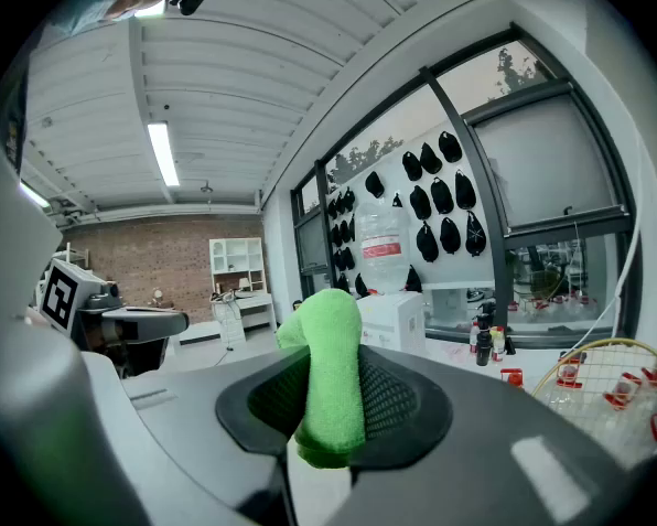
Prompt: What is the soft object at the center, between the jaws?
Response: A green cloth

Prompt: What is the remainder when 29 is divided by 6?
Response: Five

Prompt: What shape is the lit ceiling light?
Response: A long, thin rectangle

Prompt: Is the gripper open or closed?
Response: The gripper is closed around a green item.

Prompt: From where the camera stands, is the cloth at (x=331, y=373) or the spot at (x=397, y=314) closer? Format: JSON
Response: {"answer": "cloth"}

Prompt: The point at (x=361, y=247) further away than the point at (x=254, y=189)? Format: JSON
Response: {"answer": false}

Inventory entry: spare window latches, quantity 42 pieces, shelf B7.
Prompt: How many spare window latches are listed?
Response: The entry lists 42 pieces.

